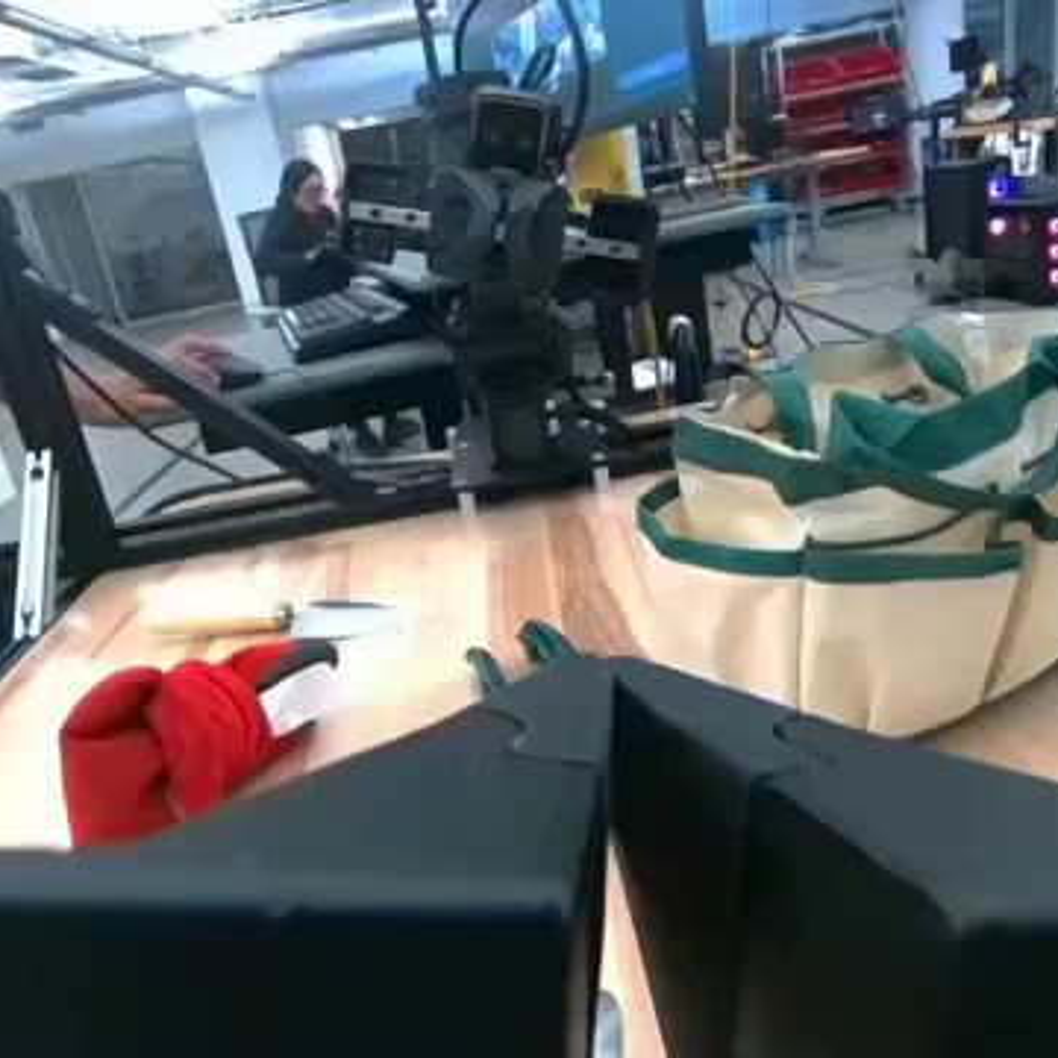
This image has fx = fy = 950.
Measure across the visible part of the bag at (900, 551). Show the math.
True span: about 16.3 cm
Opposite edges: (848, 345), (944, 720)
Span in the image = sqrt((944 - 848)^2 + (720 - 345)^2) = 387 px
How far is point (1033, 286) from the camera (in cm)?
465.1
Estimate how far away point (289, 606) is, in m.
0.617
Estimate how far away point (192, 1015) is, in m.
0.036
